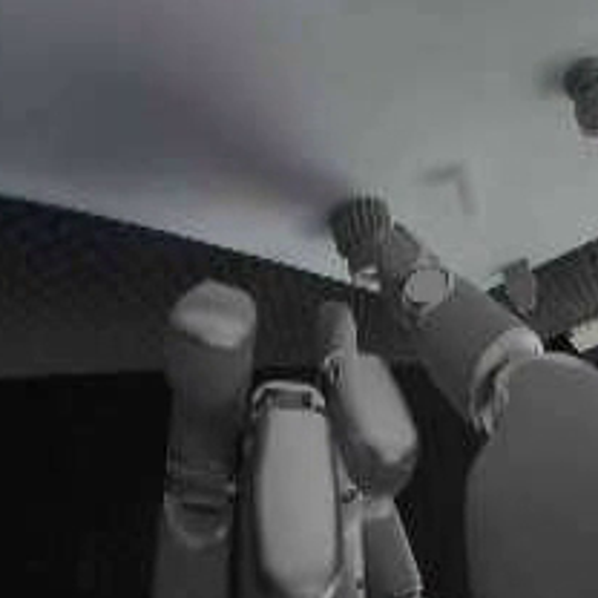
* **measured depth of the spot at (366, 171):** 11.9 cm.
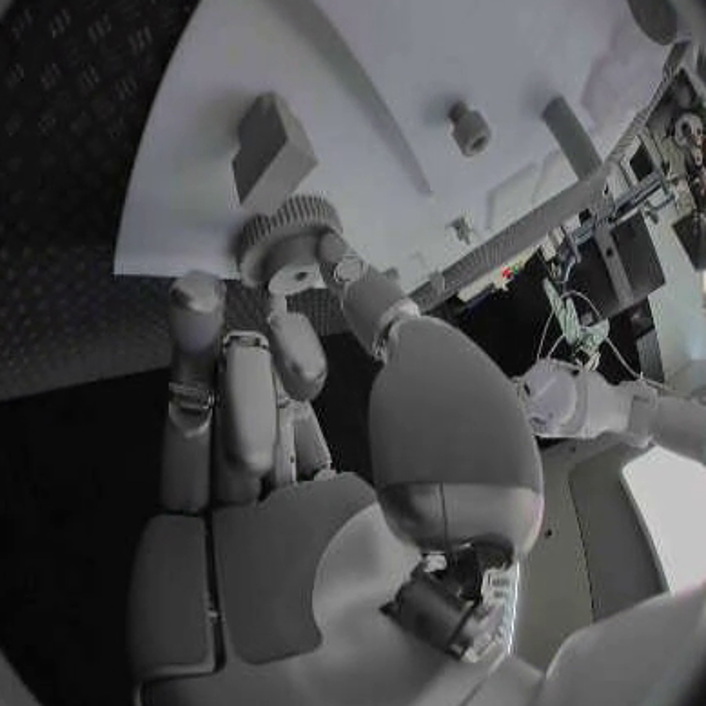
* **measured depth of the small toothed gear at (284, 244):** 10.6 cm.
